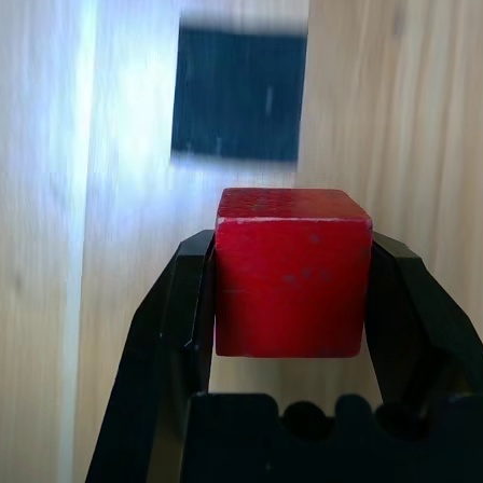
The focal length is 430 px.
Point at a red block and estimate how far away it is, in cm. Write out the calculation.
Pixel: (293, 248)
Edge pixels: (217, 273), (367, 273)
Apparent span = 367 - 217 = 150 px
Actual span ~ 3.7 cm
Depth = focal length * actual span / apparent span = 430 * 3.7 / 150 = 10.6 cm
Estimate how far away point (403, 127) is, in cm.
14.6
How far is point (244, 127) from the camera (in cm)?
14.6
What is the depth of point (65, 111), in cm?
14.6
